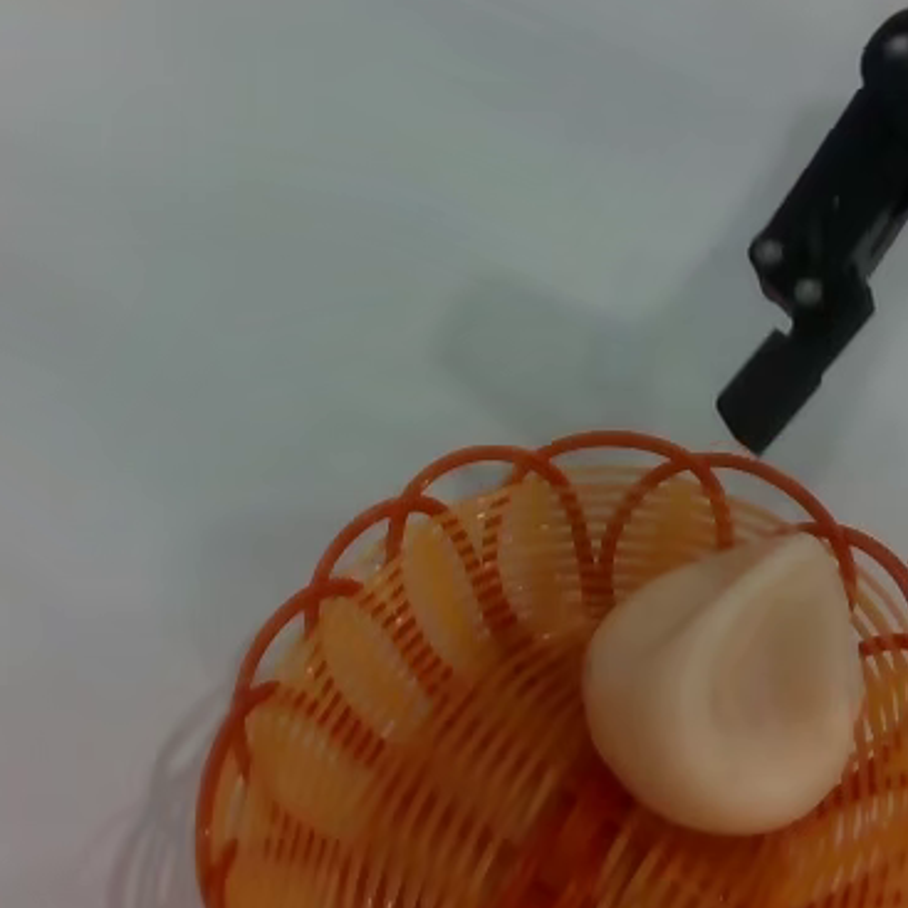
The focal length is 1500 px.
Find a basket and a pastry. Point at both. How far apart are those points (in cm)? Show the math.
Basket: pixel (419, 805), depth ≈ 30.0 cm
Pastry: pixel (726, 679), depth ≈ 28.4 cm
Gap across the image ≈ 6.4 cm
Depth gap = 30.0 − 28.4 = 1.6 cm
Distance = √(gap across the image² + depth gap²) = √(6.4² + 1.6²) = 6.6 cm
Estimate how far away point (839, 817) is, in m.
0.296
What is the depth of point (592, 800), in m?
0.306
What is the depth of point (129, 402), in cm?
38.9
